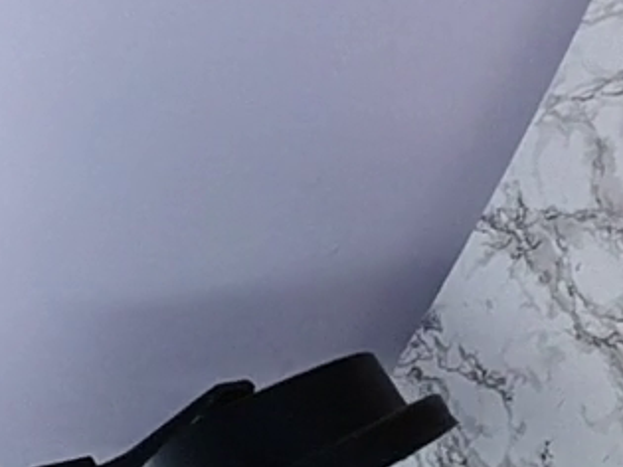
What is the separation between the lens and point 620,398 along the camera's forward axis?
0.432 metres

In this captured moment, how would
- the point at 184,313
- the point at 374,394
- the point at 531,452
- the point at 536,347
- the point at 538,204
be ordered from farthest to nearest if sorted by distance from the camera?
the point at 184,313 > the point at 538,204 > the point at 536,347 > the point at 531,452 > the point at 374,394

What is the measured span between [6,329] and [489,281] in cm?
48.5

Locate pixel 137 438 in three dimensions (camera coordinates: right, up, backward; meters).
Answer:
(-0.192, -0.228, -0.719)

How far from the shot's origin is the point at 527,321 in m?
0.558

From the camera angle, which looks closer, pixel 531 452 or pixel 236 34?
pixel 531 452

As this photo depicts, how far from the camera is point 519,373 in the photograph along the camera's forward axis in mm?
536

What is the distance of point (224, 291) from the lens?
69.9 cm

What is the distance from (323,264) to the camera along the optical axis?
0.718 m

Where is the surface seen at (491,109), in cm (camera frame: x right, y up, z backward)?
(19.7, 13.5, -72.2)

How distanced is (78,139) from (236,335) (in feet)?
0.859

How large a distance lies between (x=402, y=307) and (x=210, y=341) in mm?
215

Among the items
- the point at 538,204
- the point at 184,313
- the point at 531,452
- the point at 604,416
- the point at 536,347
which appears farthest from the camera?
the point at 184,313

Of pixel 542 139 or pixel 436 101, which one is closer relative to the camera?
pixel 542 139

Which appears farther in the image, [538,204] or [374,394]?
[538,204]

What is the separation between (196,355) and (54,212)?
213mm

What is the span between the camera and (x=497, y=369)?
56.4cm

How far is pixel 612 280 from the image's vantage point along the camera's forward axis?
489mm

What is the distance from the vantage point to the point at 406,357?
27.38 inches

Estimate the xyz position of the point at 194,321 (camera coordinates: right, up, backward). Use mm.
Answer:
(-122, -92, -701)

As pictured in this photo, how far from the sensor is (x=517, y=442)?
1.642 ft

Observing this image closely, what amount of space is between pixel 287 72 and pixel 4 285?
35.5 centimetres

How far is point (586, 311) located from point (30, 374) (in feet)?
1.789
